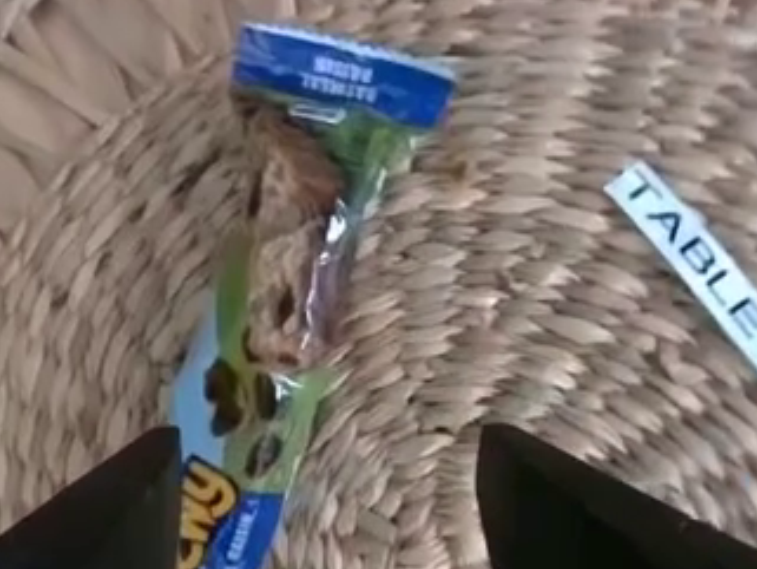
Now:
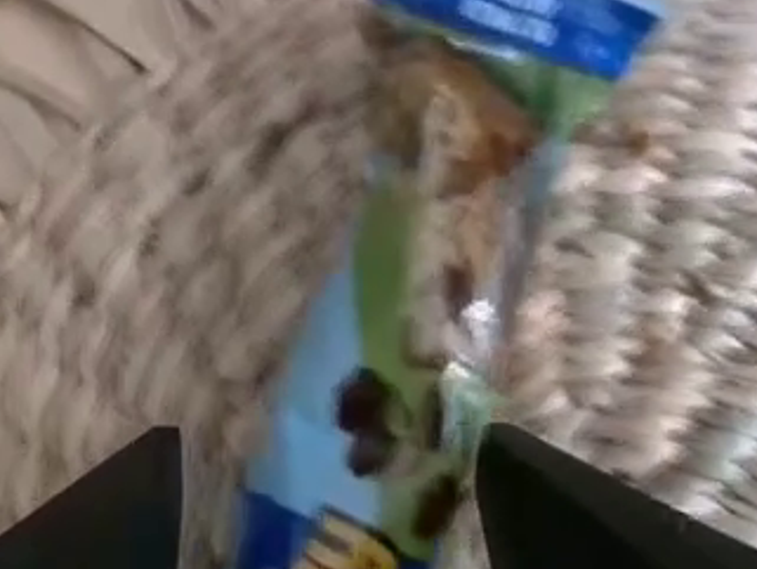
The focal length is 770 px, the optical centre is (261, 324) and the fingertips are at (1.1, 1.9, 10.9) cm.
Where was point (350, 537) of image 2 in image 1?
[206, 475]
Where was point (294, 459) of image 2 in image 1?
[181, 423]
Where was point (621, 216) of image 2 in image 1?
[449, 229]
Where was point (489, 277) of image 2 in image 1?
[305, 295]
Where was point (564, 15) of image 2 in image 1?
[382, 83]
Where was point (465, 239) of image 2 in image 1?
[287, 269]
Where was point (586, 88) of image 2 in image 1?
[398, 139]
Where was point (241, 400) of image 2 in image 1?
[168, 376]
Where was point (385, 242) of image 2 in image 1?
[235, 271]
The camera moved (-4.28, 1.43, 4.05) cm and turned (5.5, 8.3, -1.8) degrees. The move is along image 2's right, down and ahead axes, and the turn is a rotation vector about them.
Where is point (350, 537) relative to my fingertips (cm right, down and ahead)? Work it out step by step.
Match in image 1: (206, 475)
Lens distortion: small
Corrected for the turn = (206, 475) rotated by (-5.5, -8.3, 1.8) degrees = (83, 554)
Disparity in x = 83 - 350 = -267 px
Pixels from centre = 83 - 261 = -178 px
Depth = (focal length · move right - pixels from centre · move ahead) / disparity = (770 · (-4.28) - (-178) · 4.05) / (-267) = (-3295.6 - (-720.9)) / (-267) = -2574.7 / (-267) = 9.6 cm
Right of the camera = (x - centre x) · depth / focal length = (350 - 261) · 9.6 / 770 = 1.1 cm
Down from the camera = (y - centre y) · depth / focal length = (537 - 324) · 9.6 / 770 = 2.7 cm
From the fingertips = (right, down, depth) - fingertips = (1.1, 2.7, 9.6) - (1.1, 1.9, 10.9) = (0.0, 0.8, -1.3) cm
Between the fingers? yes
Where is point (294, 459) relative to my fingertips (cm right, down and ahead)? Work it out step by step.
Match in image 1: (181, 423)
Lens distortion: small
Corrected for the turn = (181, 423) rotated by (-5.5, -8.3, 1.8) degrees = (59, 499)
Disparity in x = 59 - 294 = -235 px
Pixels from centre = 59 - 261 = -202 px
Depth = (focal length · move right - pixels from centre · move ahead) / disparity = (770 · (-4.28) - (-202) · 4.05) / (-235) = (-3295.6 - (-818.1)) / (-235) = -2477.5 / (-235) = 10.5 cm
Right of the camera = (x - centre x) · depth / focal length = (294 - 261) · 10.5 / 770 = 0.5 cm
Down from the camera = (y - centre y) · depth / focal length = (459 - 324) · 10.5 / 770 = 1.8 cm
From the fingertips = (right, down, depth) - fingertips = (0.5, 1.8, 10.5) - (1.1, 1.9, 10.9) = (-0.6, -0.1, -0.4) cm
Between the fingers? yes
